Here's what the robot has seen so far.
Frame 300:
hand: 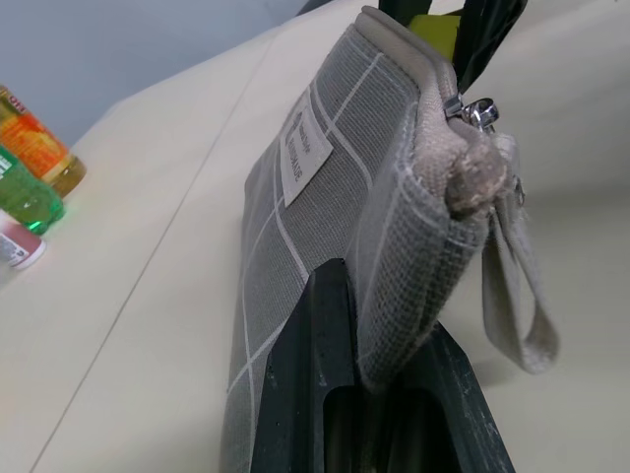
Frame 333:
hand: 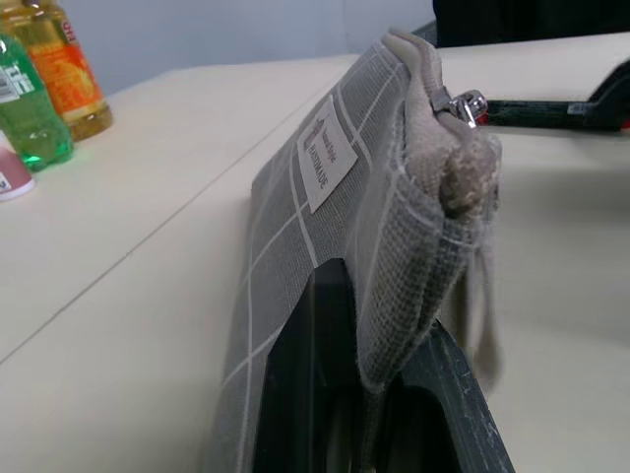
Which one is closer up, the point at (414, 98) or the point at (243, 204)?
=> The nearer one is the point at (414, 98).
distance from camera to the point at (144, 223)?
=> Maybe 26.3 cm.
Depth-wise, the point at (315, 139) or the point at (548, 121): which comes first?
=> Looks like the point at (315, 139).
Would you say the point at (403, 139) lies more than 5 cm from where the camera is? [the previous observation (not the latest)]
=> Yes.
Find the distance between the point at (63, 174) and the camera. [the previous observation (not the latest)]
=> The camera is 48.9 cm from the point at (63, 174).
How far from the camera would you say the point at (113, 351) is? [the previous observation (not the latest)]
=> Its depth is about 23.0 cm.
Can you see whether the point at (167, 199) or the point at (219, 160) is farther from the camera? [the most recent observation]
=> The point at (219, 160), I'd say.
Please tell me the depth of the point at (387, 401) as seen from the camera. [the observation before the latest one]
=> It's roughly 6.2 cm from the lens.
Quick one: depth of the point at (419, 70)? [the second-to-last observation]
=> 8.9 cm.
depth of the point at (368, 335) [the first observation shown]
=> 6.1 cm or so.
